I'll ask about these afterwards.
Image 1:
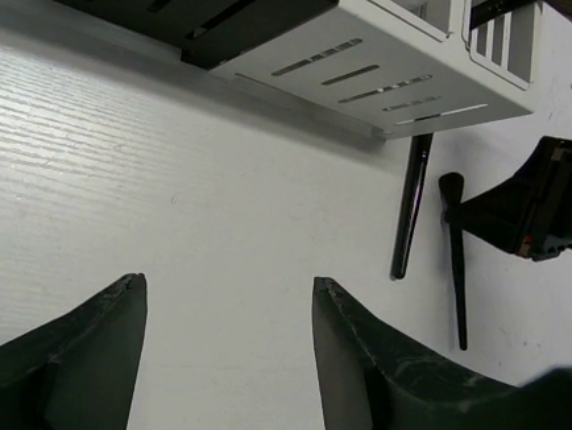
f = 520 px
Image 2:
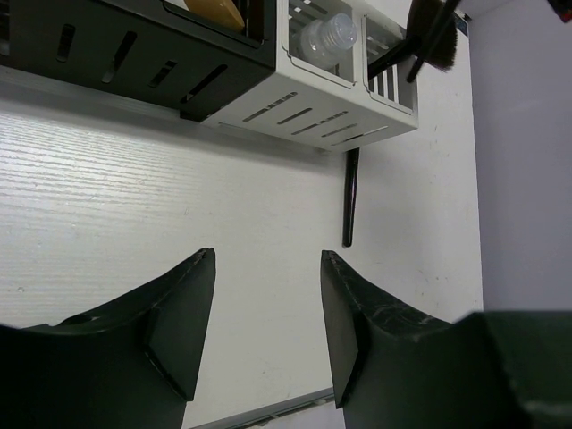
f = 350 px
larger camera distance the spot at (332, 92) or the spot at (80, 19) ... the spot at (332, 92)
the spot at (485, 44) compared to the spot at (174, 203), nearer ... the spot at (174, 203)
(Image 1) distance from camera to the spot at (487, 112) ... 38 centimetres
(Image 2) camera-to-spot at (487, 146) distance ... 78 centimetres
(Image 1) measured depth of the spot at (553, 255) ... 45 centimetres
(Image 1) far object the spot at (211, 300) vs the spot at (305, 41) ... the spot at (211, 300)
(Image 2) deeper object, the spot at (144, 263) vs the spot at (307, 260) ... the spot at (307, 260)
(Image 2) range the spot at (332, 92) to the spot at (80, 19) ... 18 centimetres
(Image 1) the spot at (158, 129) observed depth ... 33 centimetres
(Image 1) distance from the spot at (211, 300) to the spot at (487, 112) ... 23 centimetres
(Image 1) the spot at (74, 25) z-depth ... 30 centimetres
